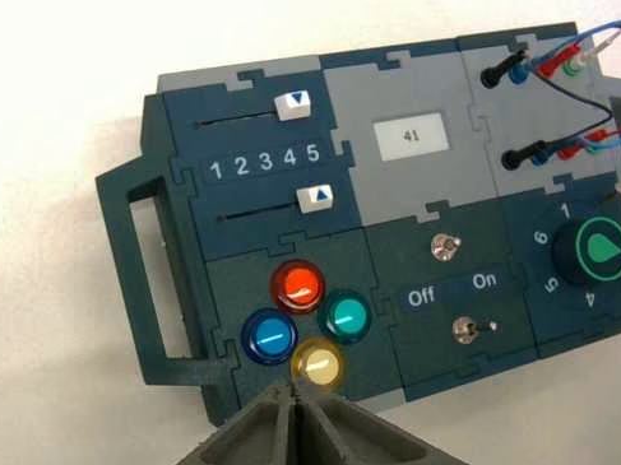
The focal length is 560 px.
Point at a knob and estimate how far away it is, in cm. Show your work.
Pixel: (597, 251)
Edge pixels: (597, 216), (609, 280)
Span in pixels = sqrt((609 - 597)^2 + (280 - 216)^2) = 65 px
Real span ≈ 4.1 cm
Depth = focal length * real span / span in pixels = 560 * 4.1 / 65 = 35.3 cm
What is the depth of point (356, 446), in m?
0.097
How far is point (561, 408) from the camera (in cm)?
45.9
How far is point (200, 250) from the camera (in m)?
0.309
